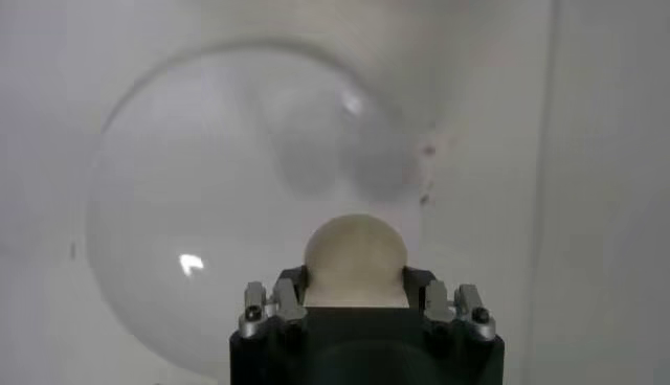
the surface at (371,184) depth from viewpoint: 0.36 m
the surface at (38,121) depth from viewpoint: 0.31 m
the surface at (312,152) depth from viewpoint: 0.35 m
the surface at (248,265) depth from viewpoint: 0.34 m
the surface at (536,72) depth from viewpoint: 0.41 m
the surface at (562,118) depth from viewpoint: 0.41 m
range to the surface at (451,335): 0.15 m
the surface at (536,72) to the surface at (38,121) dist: 0.52 m
